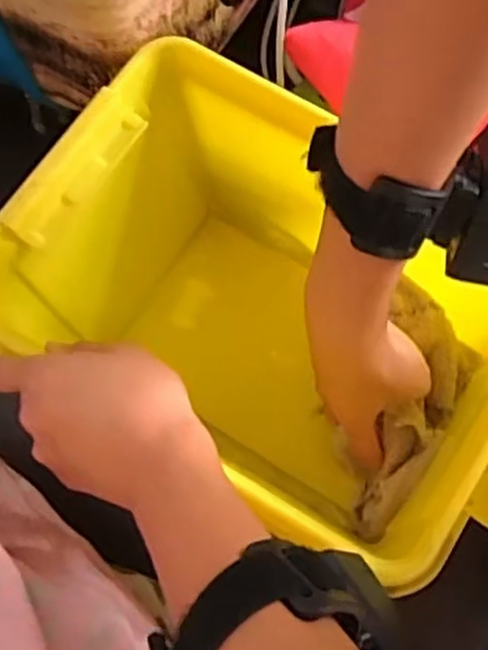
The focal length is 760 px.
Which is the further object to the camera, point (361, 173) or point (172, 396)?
point (172, 396)

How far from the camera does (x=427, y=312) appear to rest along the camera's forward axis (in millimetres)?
465

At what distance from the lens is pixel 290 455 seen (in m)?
0.51

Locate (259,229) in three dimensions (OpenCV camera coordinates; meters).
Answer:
(0.013, -0.070, 0.557)

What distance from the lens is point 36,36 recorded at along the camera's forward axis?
444mm

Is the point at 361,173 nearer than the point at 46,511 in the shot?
Yes

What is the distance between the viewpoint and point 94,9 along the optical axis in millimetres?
398

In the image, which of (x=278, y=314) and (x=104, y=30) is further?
(x=278, y=314)

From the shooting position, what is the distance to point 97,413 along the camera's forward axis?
324mm

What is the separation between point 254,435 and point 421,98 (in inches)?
11.70

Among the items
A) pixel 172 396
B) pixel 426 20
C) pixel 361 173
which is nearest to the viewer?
pixel 426 20

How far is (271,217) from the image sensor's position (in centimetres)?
53.6

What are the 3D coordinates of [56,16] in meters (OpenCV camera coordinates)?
(-0.096, -0.161, 0.410)

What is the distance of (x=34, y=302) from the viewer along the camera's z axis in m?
0.44

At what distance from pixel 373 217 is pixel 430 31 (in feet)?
0.25

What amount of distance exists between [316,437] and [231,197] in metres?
0.18

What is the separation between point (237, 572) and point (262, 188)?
0.32 m

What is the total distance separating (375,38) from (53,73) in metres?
0.27

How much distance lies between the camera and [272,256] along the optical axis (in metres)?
0.56

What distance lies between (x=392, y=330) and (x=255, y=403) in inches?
6.27

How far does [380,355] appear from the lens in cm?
37.5

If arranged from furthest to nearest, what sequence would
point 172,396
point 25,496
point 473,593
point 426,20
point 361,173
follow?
1. point 473,593
2. point 25,496
3. point 172,396
4. point 361,173
5. point 426,20

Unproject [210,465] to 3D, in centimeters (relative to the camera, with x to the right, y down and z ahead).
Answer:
(-1.3, 5.6, 30.3)
